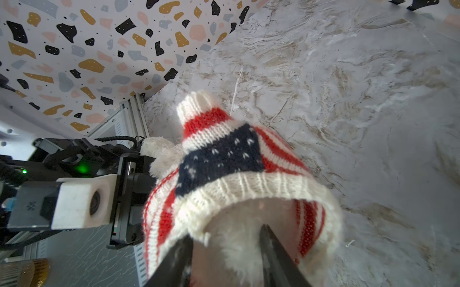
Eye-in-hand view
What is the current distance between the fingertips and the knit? 41 mm
